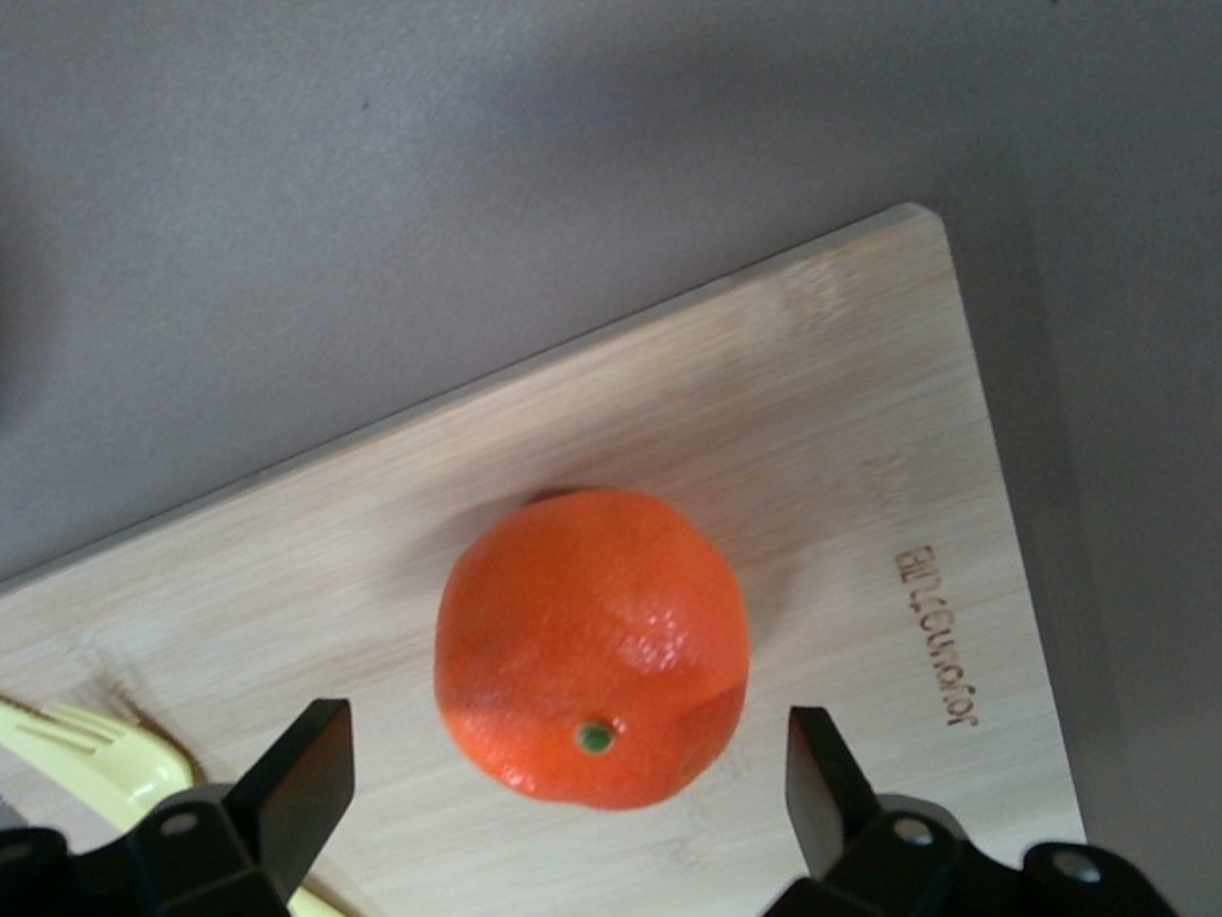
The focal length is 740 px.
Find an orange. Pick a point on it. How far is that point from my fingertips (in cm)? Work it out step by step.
Where the fingertips would meet: at (570, 746), depth ≈ 16.4 cm
Orange: at (594, 642), depth ≈ 14.6 cm
Ahead = object depth - fingertip depth = 14.6 - 16.4 = -1.8 cm
Right of the fingertips ≈ 0.6 cm
Down from the fingertips ≈ -2.8 cm
Distance = √(ahead² + right² + down²) = √((-1.8)² + 0.6² + (-2.8)²) = 3.4 cm
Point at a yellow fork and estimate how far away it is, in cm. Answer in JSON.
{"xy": [77, 751], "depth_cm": 23.0}
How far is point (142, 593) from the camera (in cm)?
21.0
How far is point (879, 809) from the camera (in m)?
0.114
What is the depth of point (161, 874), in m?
0.092
